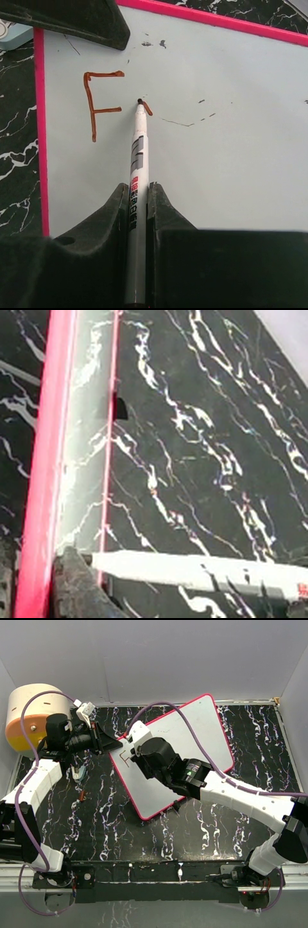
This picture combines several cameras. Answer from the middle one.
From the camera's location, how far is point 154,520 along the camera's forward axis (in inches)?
21.08

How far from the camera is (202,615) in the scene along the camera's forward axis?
53.7cm

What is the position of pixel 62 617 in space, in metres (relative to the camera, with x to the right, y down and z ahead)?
(-0.014, 0.023, 0.100)

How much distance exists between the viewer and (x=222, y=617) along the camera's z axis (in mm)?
554

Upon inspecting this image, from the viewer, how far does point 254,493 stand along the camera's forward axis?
660 mm

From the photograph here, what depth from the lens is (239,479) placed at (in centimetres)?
64.7

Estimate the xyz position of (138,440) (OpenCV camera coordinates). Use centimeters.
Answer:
(-1.6, -1.9, 55.5)

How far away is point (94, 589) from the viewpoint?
108 millimetres

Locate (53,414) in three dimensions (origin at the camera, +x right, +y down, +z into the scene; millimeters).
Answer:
(-21, -10, 138)

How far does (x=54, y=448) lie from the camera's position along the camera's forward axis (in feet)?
0.442

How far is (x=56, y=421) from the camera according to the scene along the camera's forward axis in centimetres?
13.7

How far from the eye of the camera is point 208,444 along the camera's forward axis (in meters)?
0.630
